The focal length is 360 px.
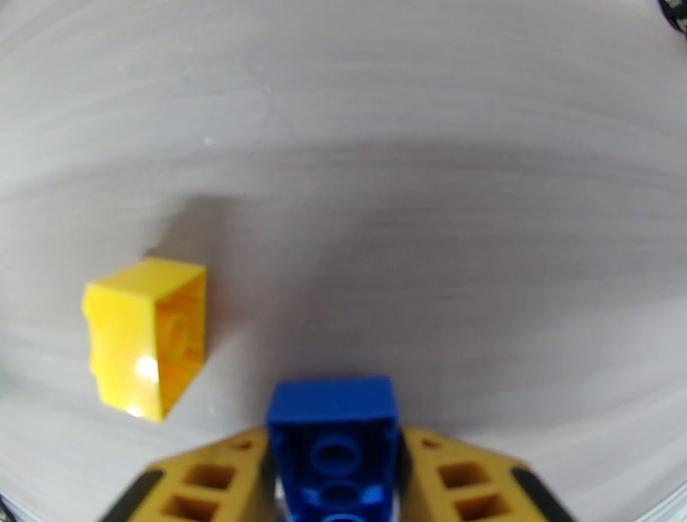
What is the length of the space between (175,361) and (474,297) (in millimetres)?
79

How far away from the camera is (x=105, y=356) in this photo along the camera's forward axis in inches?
2.62

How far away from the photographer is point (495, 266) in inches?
3.63

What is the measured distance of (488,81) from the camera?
0.08m

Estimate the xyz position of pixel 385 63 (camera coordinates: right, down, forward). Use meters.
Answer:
(0.011, -0.052, 0.081)

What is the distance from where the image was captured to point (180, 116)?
0.09 m

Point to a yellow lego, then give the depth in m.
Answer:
[150, 348], 0.066 m

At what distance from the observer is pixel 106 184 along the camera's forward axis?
3.49 inches

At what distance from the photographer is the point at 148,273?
8.0 cm

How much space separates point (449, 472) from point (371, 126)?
8.7 cm

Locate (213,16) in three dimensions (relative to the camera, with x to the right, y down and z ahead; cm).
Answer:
(-3.6, -7.1, 7.8)

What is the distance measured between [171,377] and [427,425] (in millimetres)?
77

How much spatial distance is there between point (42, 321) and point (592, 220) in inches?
7.77

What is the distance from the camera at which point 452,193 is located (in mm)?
88

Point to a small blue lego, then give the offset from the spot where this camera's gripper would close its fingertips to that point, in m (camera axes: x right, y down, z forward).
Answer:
(333,438), offset (-0.004, -0.008, -0.013)

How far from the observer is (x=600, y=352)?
98 mm
